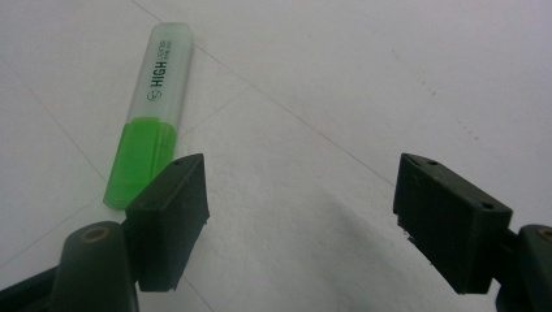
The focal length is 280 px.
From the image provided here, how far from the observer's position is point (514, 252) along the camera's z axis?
6.3cm

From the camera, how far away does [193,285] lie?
0.112 meters

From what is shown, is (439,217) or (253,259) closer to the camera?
(439,217)

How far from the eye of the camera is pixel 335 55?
18.3 centimetres

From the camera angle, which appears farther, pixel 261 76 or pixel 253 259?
pixel 261 76

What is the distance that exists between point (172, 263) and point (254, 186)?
67 millimetres

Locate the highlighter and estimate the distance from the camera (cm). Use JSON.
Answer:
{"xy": [152, 111], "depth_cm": 13.8}

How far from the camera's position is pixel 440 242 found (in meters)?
0.076

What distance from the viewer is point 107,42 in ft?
0.611

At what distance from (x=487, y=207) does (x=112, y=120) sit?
0.546ft

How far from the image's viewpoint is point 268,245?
0.121m

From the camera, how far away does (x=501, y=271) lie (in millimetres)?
65

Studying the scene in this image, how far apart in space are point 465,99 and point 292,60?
0.106 meters

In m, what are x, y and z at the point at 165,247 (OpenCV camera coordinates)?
(-0.026, 0.022, 0.067)

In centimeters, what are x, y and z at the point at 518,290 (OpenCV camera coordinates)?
(5.3, 2.9, 6.1)

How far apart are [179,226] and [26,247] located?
0.307ft

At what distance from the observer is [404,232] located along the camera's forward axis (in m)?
0.125

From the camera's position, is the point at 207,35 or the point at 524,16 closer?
the point at 207,35
